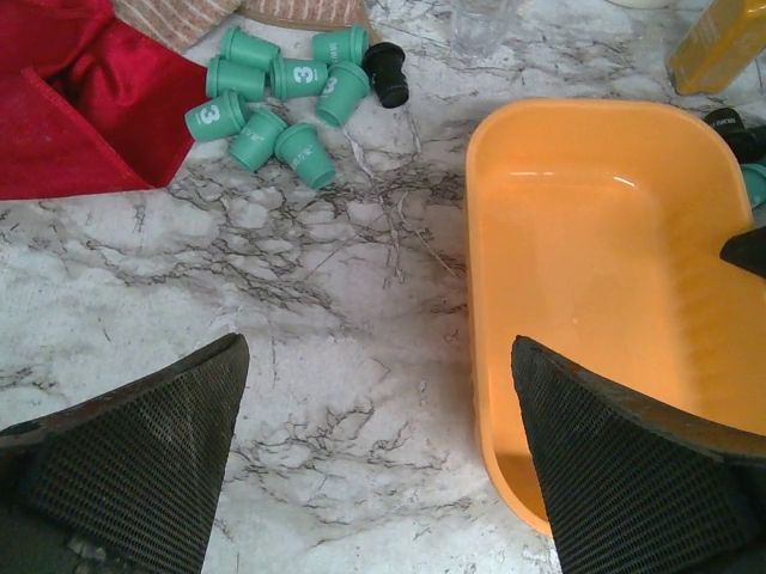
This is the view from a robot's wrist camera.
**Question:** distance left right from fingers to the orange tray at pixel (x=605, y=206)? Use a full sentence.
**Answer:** Laterally, the orange tray lies away from the gripper tips by 172mm to the right.

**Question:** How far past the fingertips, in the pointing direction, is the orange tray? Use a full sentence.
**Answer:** Along where the gripper points, the separation between its tips and the orange tray is 188mm.

